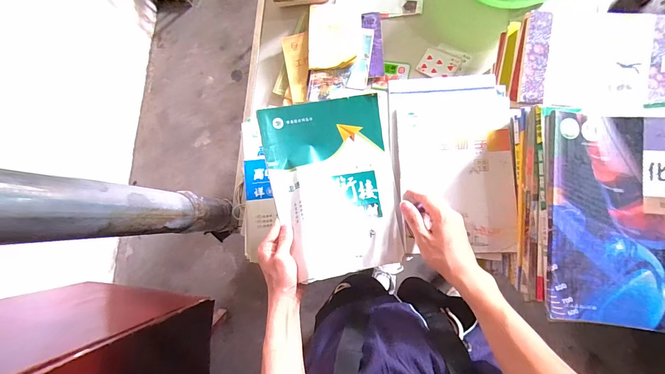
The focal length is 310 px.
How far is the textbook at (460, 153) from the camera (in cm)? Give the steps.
Endpoints: (475, 74), (475, 253)
True size ≈ 30.2 cm
Apparent size = 253 − 74 = 179 px
Depth = focal length × true size ÷ apparent size = 310 × 30.2 ÷ 179 = 52.3 cm
